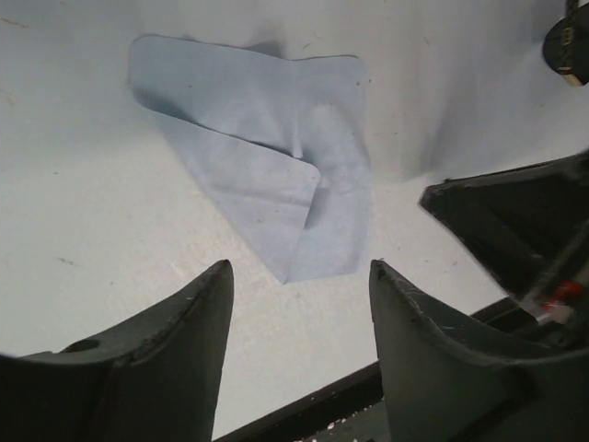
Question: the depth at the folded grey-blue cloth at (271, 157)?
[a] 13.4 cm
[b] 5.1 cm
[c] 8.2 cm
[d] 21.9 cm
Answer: d

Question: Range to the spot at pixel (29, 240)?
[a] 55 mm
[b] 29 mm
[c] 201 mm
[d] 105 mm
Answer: c

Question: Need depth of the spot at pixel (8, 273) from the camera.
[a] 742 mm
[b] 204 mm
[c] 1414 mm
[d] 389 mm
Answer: b

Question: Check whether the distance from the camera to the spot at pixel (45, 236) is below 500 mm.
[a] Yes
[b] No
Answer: a

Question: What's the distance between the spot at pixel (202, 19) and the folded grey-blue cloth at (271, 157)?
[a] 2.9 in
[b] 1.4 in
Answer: a

